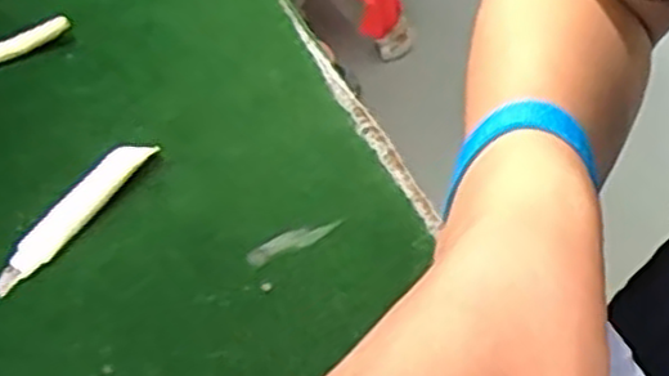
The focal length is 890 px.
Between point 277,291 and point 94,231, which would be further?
point 94,231

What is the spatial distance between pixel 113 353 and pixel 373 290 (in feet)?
0.345

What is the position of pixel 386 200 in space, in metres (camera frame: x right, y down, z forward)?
(0.023, 0.005, 0.385)

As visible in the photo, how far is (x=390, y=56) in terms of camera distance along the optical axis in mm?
1645

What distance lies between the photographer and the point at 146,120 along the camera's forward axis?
0.453 meters

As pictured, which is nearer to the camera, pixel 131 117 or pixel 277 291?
pixel 277 291

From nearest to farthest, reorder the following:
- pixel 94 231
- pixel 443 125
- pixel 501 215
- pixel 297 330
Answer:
1. pixel 501 215
2. pixel 297 330
3. pixel 94 231
4. pixel 443 125

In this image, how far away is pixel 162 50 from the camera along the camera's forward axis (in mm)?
490

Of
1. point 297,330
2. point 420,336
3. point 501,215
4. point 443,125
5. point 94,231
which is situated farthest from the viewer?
point 443,125

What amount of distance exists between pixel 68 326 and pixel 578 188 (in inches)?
9.01

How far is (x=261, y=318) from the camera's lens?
35.7 cm

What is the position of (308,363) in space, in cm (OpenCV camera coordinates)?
(-1.0, 6.7, 33.7)

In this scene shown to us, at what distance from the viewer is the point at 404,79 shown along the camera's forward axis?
5.510ft

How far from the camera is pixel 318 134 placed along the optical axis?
426 millimetres

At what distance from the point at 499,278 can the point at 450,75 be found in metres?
1.577

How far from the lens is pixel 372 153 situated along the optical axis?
16.19 inches

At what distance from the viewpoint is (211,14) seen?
506 mm

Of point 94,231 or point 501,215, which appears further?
point 94,231

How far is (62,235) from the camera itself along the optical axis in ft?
1.325

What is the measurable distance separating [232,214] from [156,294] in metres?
0.049

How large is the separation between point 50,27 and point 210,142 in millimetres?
134

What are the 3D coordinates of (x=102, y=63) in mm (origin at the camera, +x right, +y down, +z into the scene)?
(-121, -65, 486)

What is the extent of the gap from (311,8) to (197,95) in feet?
4.302
